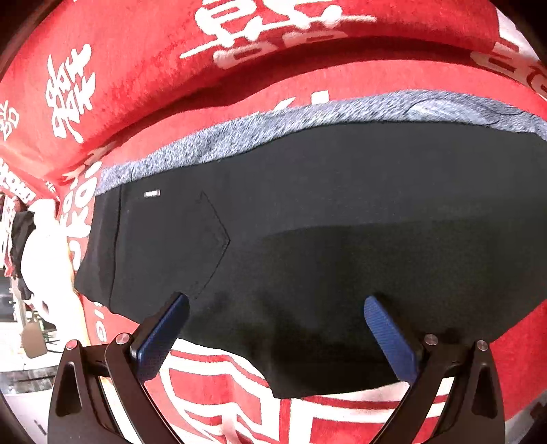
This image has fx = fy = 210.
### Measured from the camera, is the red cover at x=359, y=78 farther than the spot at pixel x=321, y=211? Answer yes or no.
Yes.

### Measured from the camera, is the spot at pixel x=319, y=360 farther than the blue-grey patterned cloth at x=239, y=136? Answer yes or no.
No.

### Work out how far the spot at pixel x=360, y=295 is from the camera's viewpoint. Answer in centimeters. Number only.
11.7

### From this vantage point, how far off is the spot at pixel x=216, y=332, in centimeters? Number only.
14.6

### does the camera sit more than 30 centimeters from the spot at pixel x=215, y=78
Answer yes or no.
No.

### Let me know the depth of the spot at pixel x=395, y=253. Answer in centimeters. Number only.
11.4

